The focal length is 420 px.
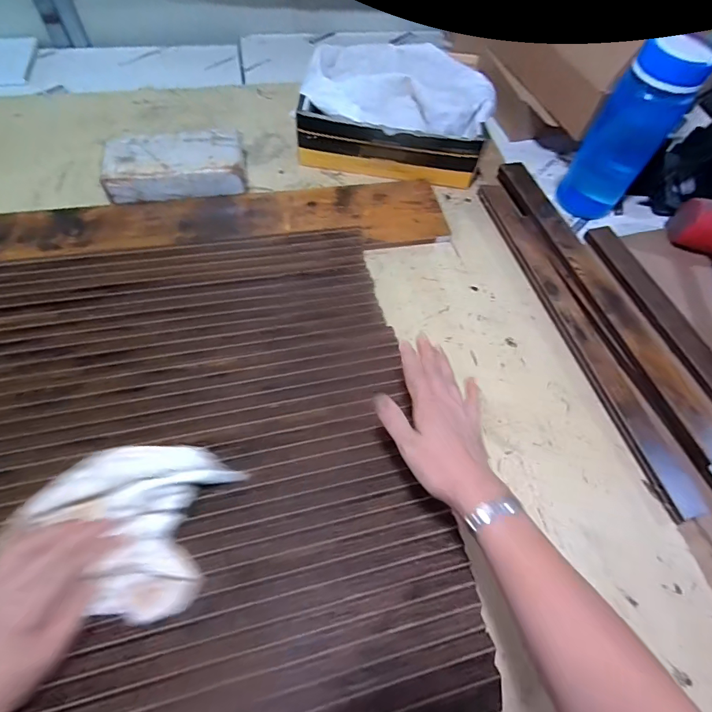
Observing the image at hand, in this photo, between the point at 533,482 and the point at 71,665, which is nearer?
the point at 71,665

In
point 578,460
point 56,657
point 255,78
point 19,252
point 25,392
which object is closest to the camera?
point 56,657

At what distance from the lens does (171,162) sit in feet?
2.132

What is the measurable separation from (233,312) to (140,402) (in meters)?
0.154

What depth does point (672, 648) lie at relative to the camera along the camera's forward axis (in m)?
0.426

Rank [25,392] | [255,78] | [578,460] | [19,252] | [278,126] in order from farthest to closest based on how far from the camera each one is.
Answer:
1. [255,78]
2. [278,126]
3. [19,252]
4. [578,460]
5. [25,392]

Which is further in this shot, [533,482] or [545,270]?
[545,270]

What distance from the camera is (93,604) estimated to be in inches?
14.06

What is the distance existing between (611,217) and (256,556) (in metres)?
0.816

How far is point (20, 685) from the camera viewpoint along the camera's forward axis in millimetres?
316

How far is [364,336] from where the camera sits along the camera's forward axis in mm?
533

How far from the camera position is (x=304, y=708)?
1.163 feet

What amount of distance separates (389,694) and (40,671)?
28.2 cm

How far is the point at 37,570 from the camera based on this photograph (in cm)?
35.0

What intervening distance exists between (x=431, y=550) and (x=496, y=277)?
421 mm

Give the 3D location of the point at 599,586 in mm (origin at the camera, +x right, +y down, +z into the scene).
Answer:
(261, 248, 453)

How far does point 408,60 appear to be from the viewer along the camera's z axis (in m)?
0.732

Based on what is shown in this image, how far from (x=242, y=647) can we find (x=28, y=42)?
4.274ft

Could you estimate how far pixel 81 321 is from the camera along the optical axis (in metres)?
0.526

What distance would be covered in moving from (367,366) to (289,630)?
0.279m

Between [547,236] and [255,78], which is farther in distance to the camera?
[255,78]

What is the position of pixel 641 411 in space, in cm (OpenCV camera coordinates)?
(36.7, 7.2, 54.3)

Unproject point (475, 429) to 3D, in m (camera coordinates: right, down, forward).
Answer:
(0.114, 0.070, 0.402)
